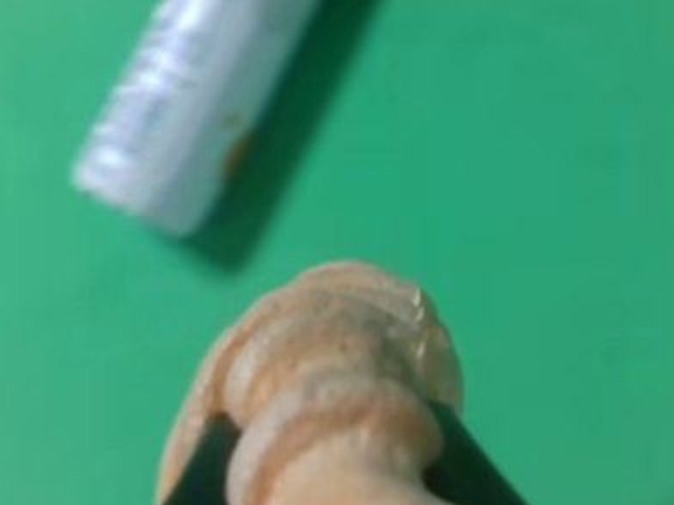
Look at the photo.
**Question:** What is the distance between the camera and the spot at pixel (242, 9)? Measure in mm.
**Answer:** Approximately 364 millimeters.

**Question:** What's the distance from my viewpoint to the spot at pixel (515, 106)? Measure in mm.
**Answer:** That's 353 millimeters.

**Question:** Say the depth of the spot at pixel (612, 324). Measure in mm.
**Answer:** Maybe 323 millimeters.

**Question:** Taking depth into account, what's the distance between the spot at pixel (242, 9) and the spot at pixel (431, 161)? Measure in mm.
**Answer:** Estimated: 85 millimeters.

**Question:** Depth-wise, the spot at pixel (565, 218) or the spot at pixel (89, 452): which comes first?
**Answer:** Going with the spot at pixel (565, 218).

